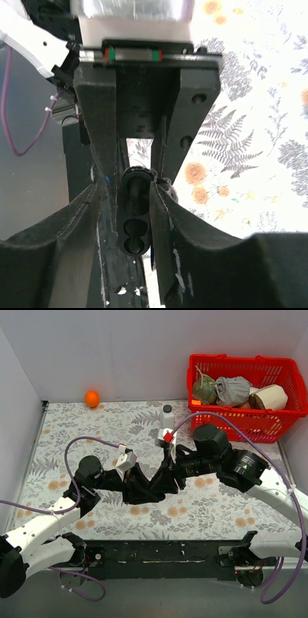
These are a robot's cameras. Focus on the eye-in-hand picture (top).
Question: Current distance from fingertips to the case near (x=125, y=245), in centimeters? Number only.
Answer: 5.7

